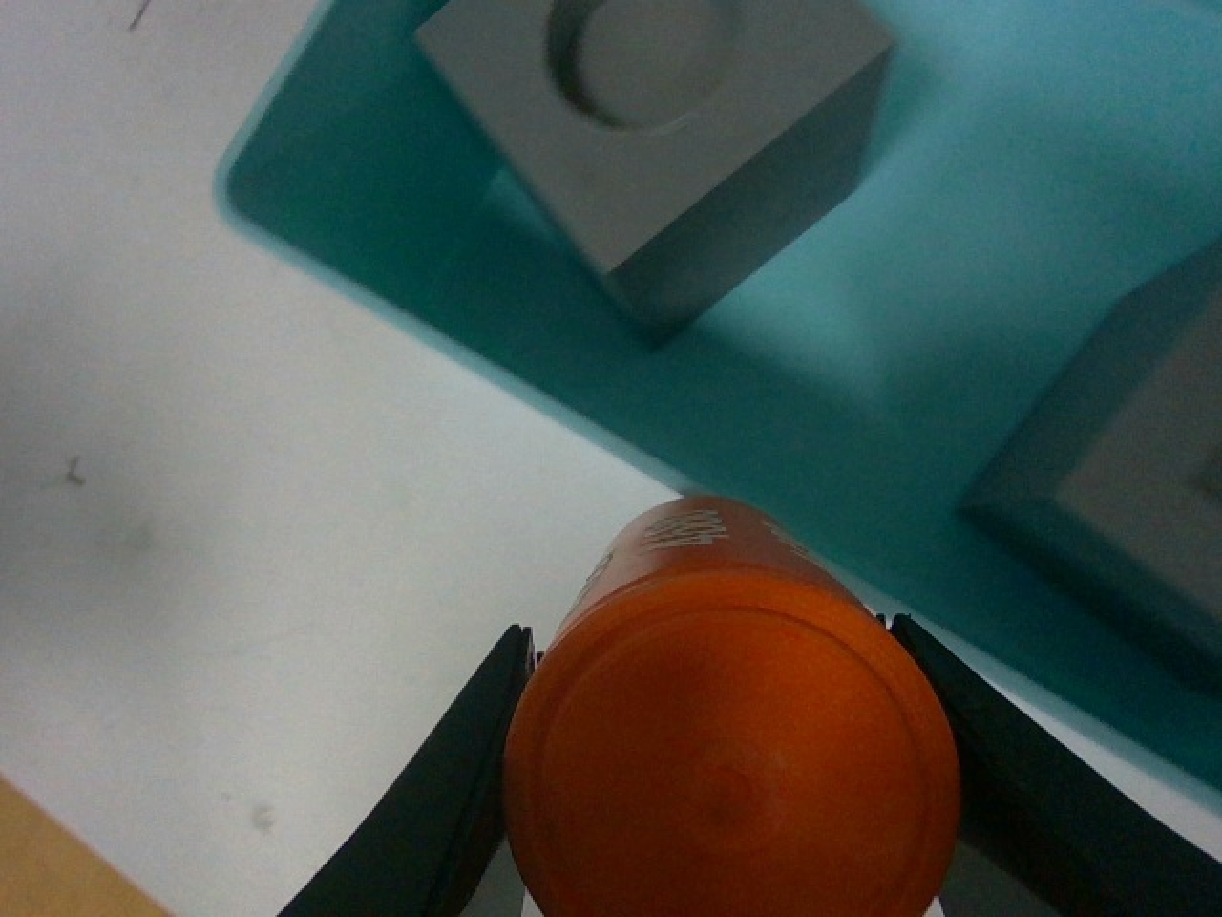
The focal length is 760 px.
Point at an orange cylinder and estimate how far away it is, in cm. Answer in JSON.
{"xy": [730, 755], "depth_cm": 7.3}
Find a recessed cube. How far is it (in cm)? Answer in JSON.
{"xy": [659, 125], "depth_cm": 19.8}
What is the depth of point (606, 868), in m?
0.073
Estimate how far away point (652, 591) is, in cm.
7.4
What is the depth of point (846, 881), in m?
0.073
